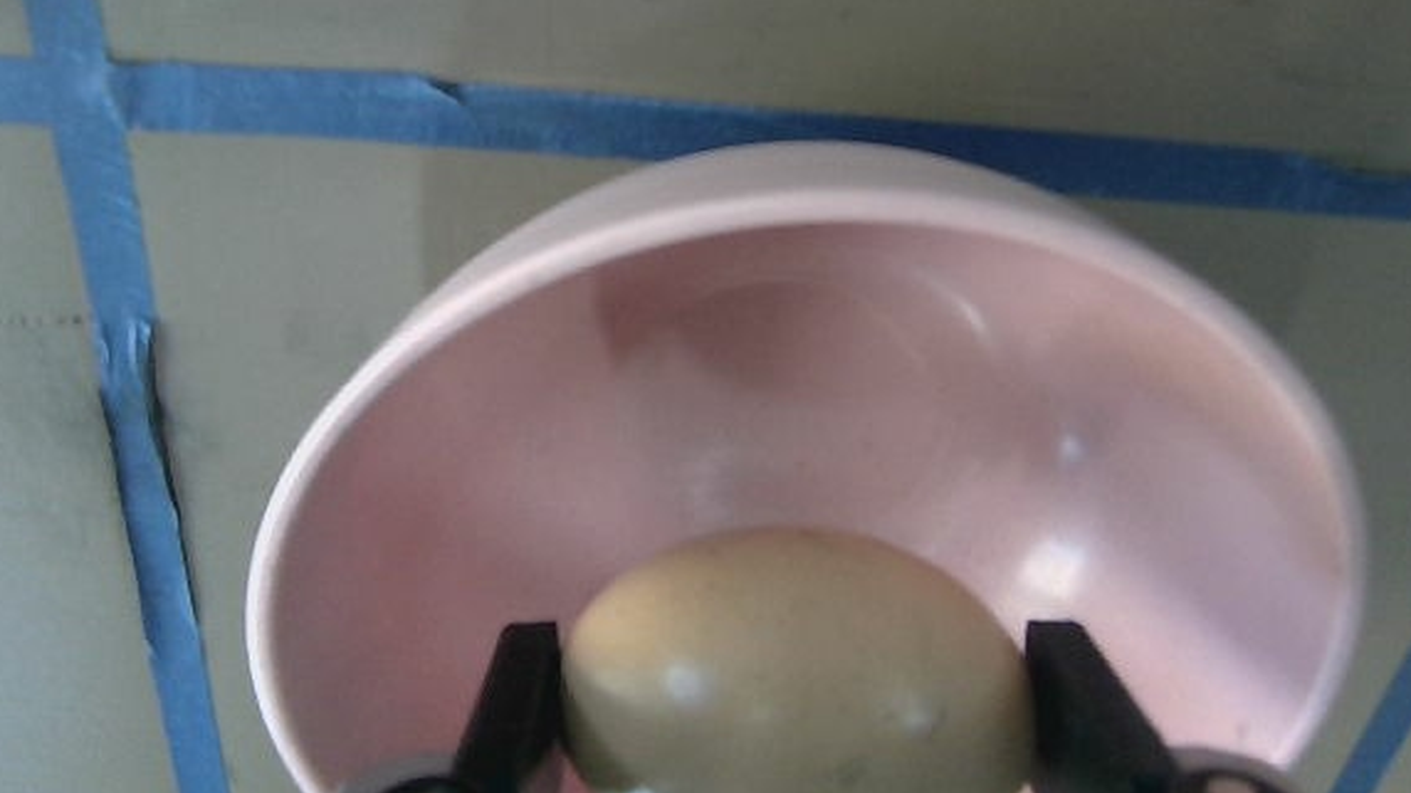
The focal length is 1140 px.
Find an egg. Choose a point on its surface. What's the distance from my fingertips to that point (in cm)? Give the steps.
Where the fingertips would meet: at (789, 678), depth ≈ 16.0 cm
Egg: at (784, 690), depth ≈ 12.8 cm
Ahead = object depth - fingertip depth = 12.8 - 16.0 = -3.2 cm
Right of the fingertips ≈ -0.3 cm
Down from the fingertips ≈ -1.1 cm
Total distance = √(ahead² + right² + down²) = √((-3.2)² + (-0.3)² + (-1.1)²) = 3.4 cm
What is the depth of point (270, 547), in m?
0.124
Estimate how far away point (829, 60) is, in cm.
15.5
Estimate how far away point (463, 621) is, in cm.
16.9
